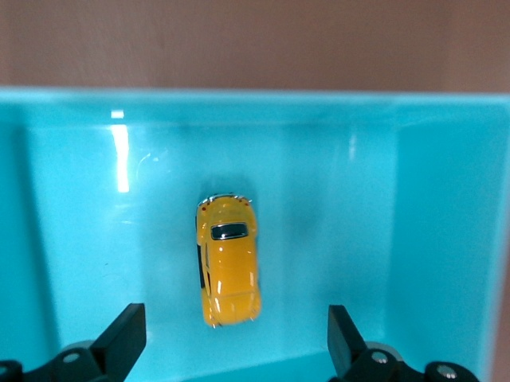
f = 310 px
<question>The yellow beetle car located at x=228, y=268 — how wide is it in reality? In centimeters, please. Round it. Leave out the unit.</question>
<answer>4</answer>
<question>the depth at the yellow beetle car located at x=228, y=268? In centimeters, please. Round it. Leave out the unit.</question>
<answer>21</answer>
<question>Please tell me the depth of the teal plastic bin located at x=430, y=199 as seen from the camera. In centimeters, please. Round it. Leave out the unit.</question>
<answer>24</answer>
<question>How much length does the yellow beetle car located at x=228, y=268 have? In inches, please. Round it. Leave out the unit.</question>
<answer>4</answer>
